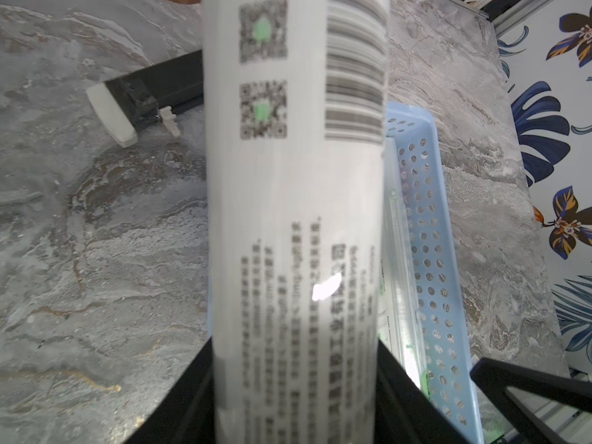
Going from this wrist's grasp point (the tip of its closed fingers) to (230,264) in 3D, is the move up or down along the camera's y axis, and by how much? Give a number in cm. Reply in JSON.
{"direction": "up", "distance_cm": 3.6}

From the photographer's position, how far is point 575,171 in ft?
1.66

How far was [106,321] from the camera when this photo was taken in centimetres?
20.7

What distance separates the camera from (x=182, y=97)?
236 mm

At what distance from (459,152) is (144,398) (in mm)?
529

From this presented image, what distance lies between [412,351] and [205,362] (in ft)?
0.92

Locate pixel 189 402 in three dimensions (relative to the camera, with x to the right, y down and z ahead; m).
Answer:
(-0.029, 0.046, 0.070)

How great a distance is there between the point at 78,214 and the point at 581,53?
86.2cm

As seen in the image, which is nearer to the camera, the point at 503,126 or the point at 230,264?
the point at 230,264

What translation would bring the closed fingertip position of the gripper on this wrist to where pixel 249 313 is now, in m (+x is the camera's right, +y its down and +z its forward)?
(-0.011, -0.024, -0.033)

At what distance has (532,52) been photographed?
54.4 centimetres

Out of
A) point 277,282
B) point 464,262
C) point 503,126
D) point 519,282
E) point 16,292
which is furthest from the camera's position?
point 503,126

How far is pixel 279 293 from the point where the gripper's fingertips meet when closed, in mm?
46

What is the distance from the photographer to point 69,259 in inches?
7.90

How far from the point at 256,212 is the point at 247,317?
26 millimetres

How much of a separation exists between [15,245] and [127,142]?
0.11 metres

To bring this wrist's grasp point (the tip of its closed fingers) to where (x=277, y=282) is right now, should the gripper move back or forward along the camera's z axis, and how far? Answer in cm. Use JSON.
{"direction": "back", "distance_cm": 3.6}

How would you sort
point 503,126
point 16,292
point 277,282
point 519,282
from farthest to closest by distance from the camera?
point 503,126
point 519,282
point 16,292
point 277,282

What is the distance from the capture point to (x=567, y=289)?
526 mm

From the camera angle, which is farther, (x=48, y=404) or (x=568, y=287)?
(x=568, y=287)

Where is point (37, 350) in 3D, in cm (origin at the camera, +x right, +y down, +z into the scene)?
(-19.3, 9.0, 18.9)

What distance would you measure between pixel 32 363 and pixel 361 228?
10.35 inches

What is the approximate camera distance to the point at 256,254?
0.200 feet

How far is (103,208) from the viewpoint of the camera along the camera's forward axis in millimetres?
213

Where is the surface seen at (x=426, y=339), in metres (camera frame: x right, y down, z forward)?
(0.150, 0.126, 0.294)

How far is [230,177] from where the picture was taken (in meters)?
0.06
